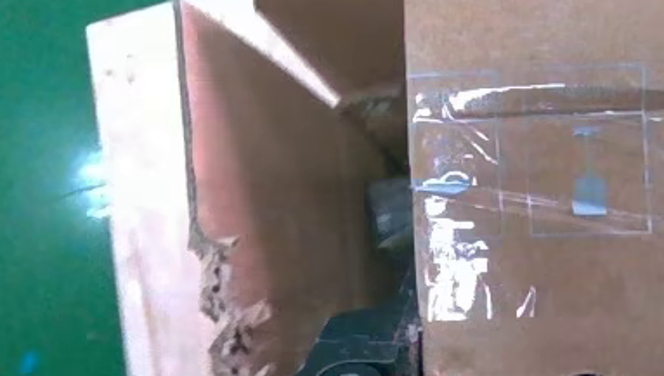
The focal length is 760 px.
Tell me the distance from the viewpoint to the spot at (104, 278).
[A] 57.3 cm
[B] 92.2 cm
[A]
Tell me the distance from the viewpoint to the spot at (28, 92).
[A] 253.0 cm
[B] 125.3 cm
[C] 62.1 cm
[C]
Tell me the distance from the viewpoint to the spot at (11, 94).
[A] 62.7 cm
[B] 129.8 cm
[A]
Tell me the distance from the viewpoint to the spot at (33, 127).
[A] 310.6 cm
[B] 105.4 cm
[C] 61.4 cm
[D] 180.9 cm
[C]
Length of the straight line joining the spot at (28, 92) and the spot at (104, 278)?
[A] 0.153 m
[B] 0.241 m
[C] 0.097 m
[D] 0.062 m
[A]
